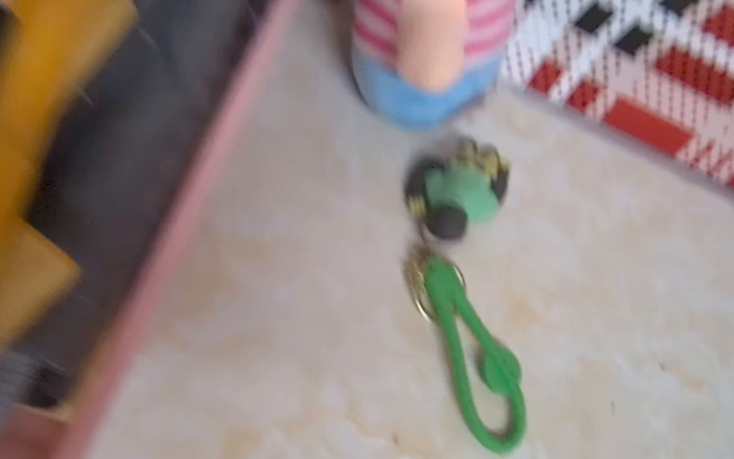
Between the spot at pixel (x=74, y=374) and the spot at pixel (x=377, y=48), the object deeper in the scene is the spot at pixel (x=377, y=48).
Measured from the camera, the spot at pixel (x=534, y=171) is 0.37 m away.
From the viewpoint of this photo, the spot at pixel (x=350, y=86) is 0.33 m away.
